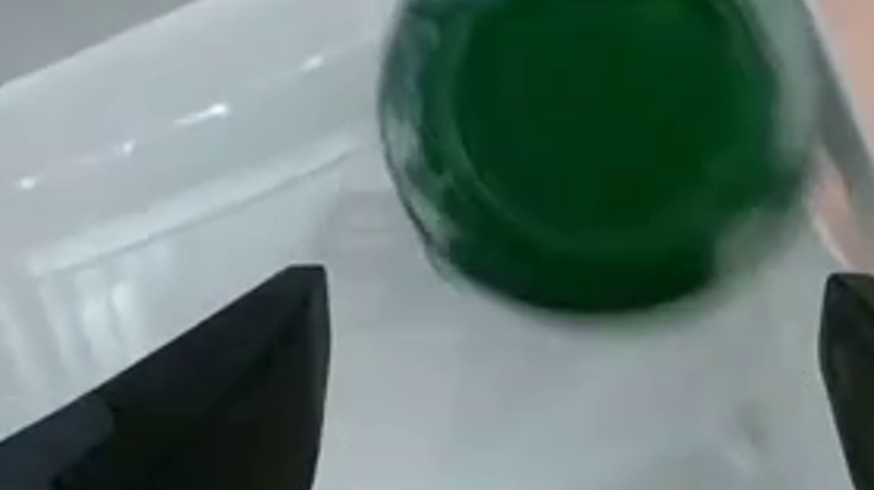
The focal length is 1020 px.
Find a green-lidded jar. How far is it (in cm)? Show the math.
Location: (592, 139)
Edges: (383, 52), (823, 146)
Apparent size = sqrt((823 - 383)**2 + (146 - 52)**2) = 450 px
Actual size ~ 4.6 cm
Depth = focal length * actual size / apparent size = 1020 * 4.6 / 450 = 10.4 cm
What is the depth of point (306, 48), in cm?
21.8
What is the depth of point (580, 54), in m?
0.100
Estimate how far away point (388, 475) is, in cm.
21.8
